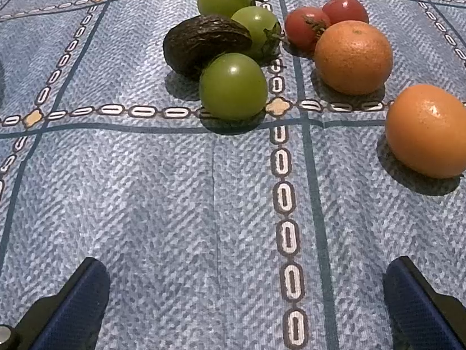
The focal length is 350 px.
Length of the wrinkly dark avocado, in cm? Digits only.
3.8

Could you estimate how far the wrinkly dark avocado is from the camera, in cm? Digits only.
14.5

